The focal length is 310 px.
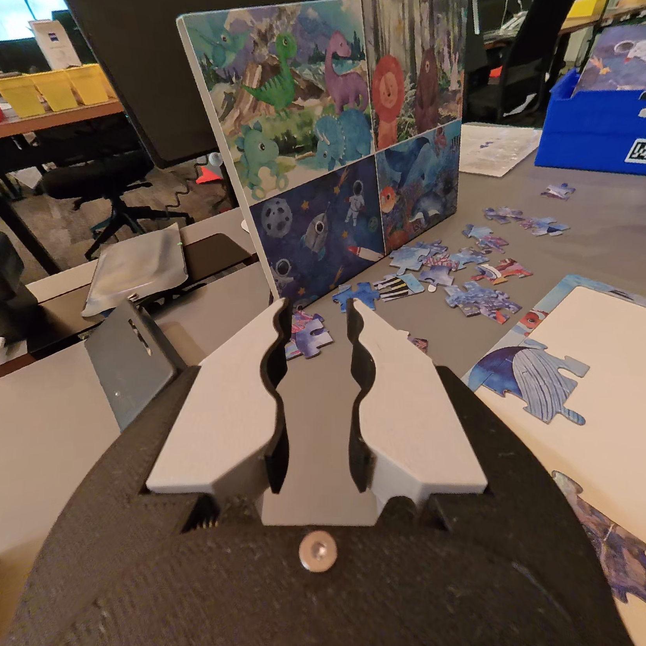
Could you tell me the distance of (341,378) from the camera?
255 millimetres

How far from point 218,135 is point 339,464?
24.3 centimetres

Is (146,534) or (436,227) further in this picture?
(436,227)

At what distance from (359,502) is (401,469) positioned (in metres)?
0.14

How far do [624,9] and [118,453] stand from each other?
4943mm

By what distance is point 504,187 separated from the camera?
1.615ft

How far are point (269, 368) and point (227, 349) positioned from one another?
0.054 feet

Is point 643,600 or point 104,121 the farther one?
point 104,121

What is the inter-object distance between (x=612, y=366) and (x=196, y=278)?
16.33 inches

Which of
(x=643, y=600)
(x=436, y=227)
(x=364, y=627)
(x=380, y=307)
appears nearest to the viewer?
(x=364, y=627)

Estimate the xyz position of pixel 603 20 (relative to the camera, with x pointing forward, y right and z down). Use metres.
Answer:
(2.831, 2.423, -2.598)

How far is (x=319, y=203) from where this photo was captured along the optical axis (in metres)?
0.30

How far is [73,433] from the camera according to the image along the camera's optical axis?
0.789 ft

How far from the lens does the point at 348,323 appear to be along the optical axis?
13.3cm

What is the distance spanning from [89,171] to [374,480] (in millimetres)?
2138

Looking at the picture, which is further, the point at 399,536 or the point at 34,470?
the point at 34,470

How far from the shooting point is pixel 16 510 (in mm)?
201

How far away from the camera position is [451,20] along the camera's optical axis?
32.5 centimetres

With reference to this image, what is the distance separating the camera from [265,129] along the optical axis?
244 millimetres

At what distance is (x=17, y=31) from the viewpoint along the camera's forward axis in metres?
3.73

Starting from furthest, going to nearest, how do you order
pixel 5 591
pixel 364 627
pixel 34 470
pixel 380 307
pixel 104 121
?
pixel 104 121
pixel 380 307
pixel 34 470
pixel 5 591
pixel 364 627

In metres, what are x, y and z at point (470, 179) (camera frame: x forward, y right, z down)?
(0.528, 0.244, -0.234)

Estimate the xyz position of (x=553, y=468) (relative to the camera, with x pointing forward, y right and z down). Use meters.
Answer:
(0.188, 0.141, 0.089)
